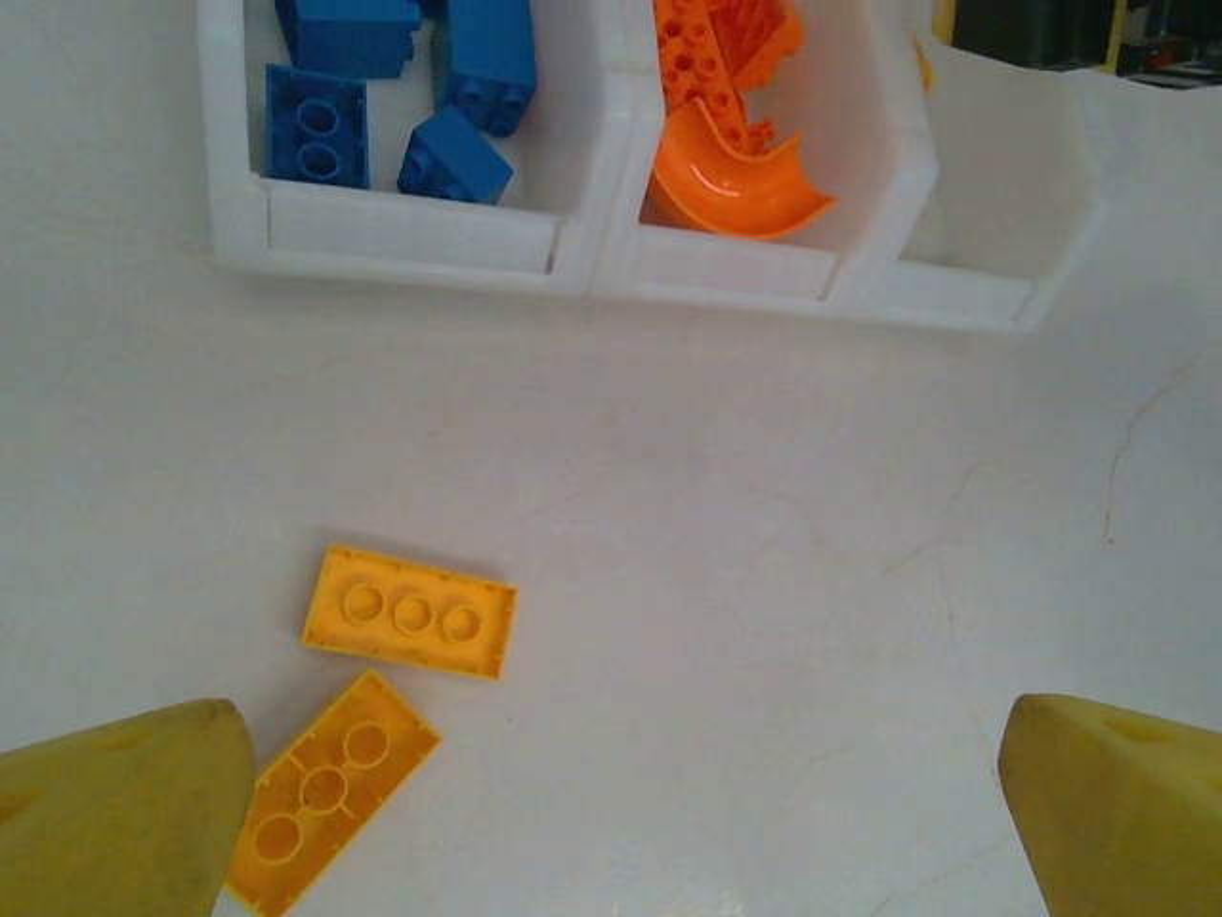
Query: Which side of the yellow brick located at (388,610) do I nudge, left or right, so it ends up closer to the middle of the image?
Result: left
Query: If you listed the objects in the order a Hebrew reader scans a line, which comes first, the yellow brick located at (388,610) or the curved orange lego located at (715,190)?
Result: the curved orange lego
